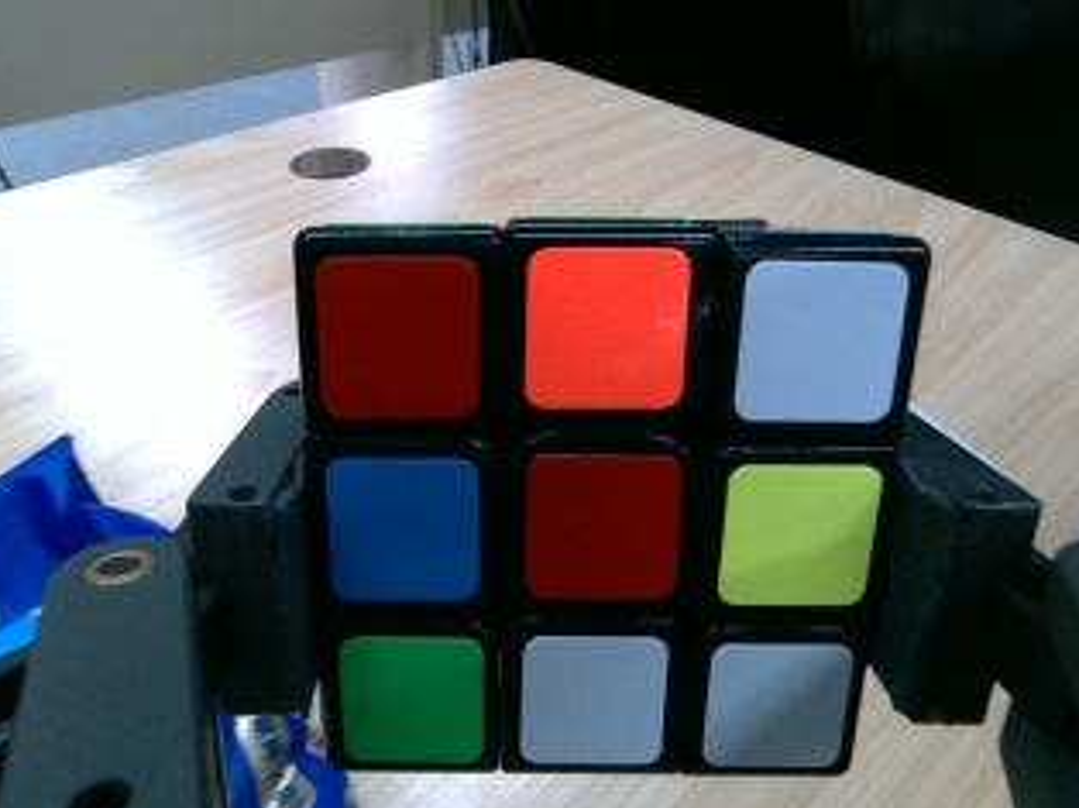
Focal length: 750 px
> How far should the jaws open to grab the cube?
59 millimeters
